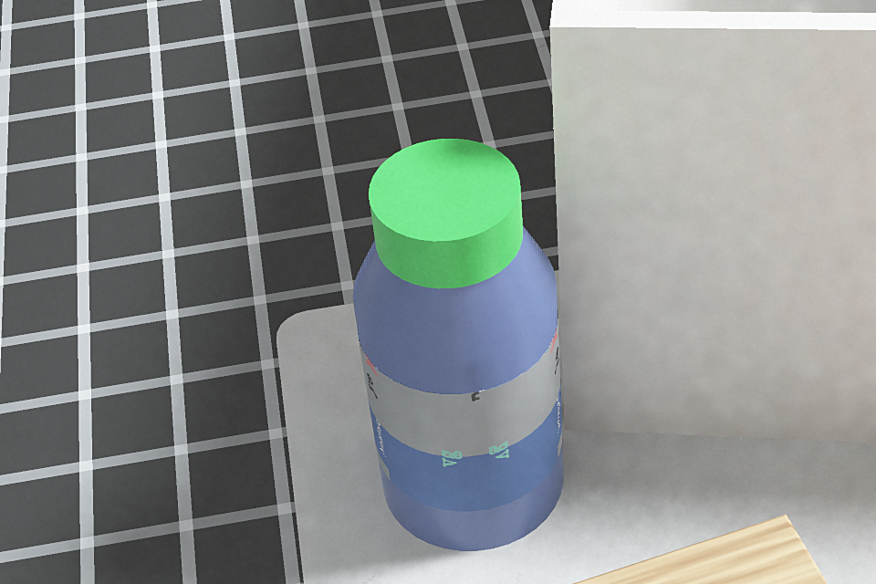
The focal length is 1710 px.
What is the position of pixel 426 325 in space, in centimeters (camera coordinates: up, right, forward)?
(-0.7, -0.2, 34.1)

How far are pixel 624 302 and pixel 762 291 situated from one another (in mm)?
30

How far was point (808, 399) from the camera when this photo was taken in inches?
15.48

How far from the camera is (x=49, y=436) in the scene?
42.5cm

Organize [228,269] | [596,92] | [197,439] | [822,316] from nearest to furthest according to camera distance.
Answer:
[596,92], [822,316], [197,439], [228,269]

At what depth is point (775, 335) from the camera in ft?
1.244

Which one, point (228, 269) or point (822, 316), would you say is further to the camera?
point (228, 269)

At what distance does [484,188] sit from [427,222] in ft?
0.047

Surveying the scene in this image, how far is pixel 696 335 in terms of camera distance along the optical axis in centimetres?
38.2

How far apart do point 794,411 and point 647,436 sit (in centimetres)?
3.5

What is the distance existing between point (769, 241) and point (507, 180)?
61mm

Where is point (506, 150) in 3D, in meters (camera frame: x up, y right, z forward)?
(0.040, 0.020, 0.486)

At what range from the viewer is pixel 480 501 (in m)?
0.376

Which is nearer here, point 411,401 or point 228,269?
point 411,401

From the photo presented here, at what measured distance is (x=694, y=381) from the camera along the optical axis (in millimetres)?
393

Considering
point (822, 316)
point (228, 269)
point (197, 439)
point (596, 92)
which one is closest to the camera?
point (596, 92)

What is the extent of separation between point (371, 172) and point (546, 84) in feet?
0.202

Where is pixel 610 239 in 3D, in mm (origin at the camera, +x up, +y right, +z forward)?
(11, 37, 364)

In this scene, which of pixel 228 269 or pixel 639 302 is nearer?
pixel 639 302

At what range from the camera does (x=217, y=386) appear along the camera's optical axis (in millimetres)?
432

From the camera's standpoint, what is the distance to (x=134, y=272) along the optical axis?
1.519 ft

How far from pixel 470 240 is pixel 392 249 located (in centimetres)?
1.7

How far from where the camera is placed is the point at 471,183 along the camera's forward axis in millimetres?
338
